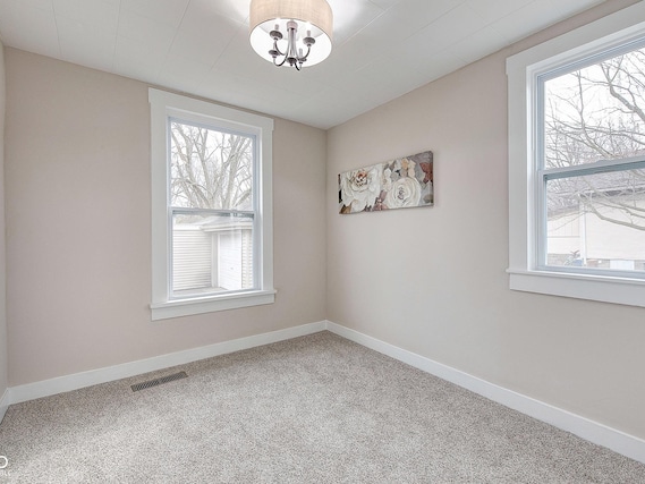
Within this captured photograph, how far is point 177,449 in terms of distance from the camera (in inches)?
72.2

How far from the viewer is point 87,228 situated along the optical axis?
8.50ft

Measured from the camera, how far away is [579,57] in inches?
76.4

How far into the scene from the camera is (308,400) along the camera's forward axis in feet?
7.73

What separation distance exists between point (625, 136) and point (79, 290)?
3.89m

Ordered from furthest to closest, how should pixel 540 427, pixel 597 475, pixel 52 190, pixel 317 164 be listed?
pixel 317 164 > pixel 52 190 > pixel 540 427 > pixel 597 475

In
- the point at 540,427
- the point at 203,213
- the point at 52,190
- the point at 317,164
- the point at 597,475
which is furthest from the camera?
the point at 317,164

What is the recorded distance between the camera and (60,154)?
8.15ft

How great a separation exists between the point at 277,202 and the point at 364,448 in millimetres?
2551

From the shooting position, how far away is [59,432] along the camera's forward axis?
2.00 metres

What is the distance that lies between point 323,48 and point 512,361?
2.40m

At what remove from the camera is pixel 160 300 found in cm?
290

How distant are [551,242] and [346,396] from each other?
1.82 m

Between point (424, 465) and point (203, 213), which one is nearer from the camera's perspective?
point (424, 465)

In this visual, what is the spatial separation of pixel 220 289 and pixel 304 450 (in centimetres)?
195

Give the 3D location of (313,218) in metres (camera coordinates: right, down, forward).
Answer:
(-0.11, -0.30, 3.91)

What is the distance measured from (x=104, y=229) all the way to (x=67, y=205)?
0.98ft

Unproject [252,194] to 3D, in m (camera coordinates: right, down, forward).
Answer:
(-0.77, -0.53, 3.53)

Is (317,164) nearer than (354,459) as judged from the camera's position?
No

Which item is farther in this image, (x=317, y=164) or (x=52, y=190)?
(x=317, y=164)

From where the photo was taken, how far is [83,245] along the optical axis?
257 cm

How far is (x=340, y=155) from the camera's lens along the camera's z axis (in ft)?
12.4

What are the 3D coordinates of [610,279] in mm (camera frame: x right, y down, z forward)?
(1645, 212, 1781)
